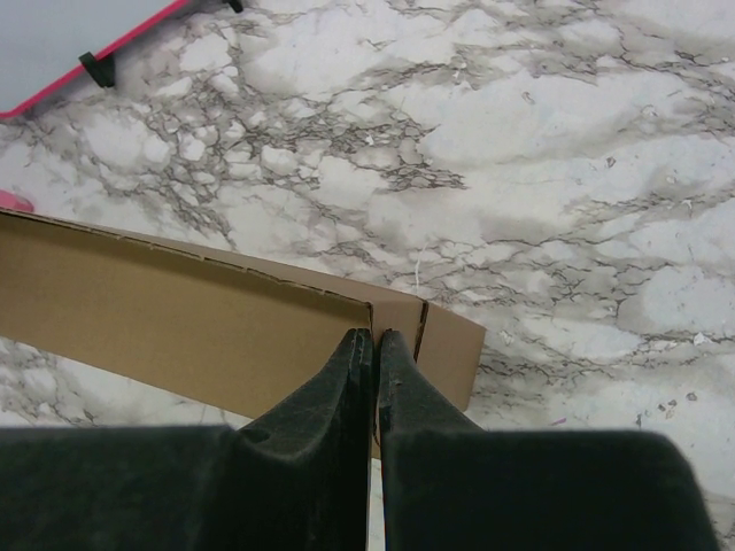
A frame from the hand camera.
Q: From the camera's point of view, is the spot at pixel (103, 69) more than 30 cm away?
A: yes
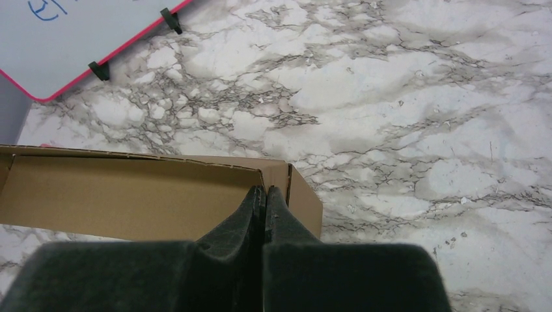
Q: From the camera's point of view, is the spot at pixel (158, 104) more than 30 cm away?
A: yes
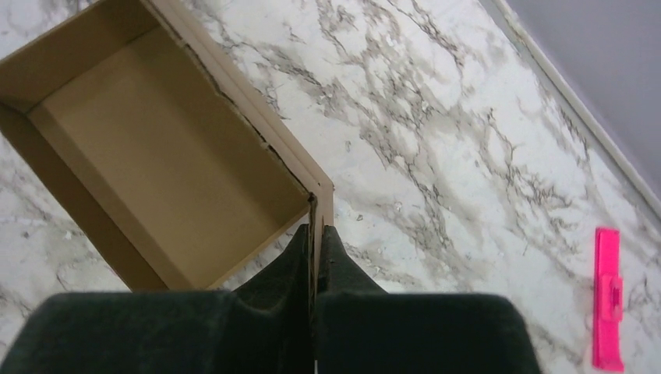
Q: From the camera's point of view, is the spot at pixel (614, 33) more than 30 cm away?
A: yes
